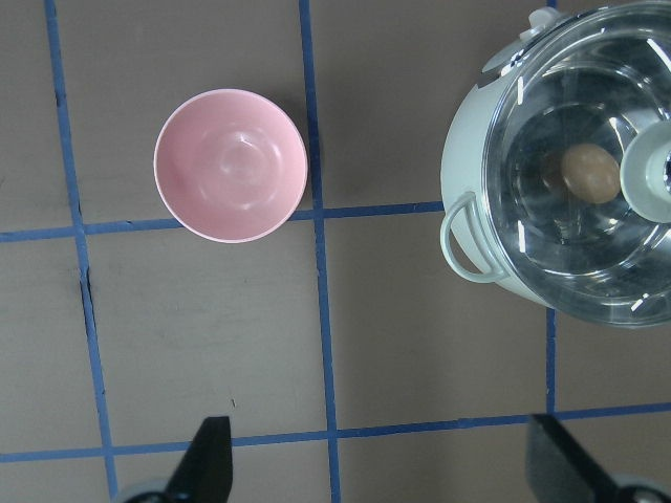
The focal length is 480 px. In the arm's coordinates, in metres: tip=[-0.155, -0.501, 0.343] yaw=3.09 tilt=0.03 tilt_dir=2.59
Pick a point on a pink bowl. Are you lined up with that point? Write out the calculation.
Pink bowl: at (229, 154)
Spot straight below the gripper: (340, 268)
Gap right in the image: about -0.108 m
Gap up in the image: about 0.116 m
Image right, in the arm's axes = (cos(yaw), sin(yaw)) = (cos(3.09), sin(3.09)) = (-0.999, 0.052)
Image up, in the arm's axes = (-sin(yaw), cos(yaw)) = (-0.052, -0.999)
Move = gap right * image right + gap up * image up = -0.108 * (-0.999, 0.052) + 0.116 * (-0.052, -0.999) = (0.102, -0.121) m
Goal = tip + move = (-0.155, -0.501) + (0.102, -0.121) = (-0.053, -0.622) m
Length of the move = sqrt(0.102^2 + (-0.121)^2) = 0.158 m
Lined up (within 0.02 m)? 0.158 >= 0.02, so no
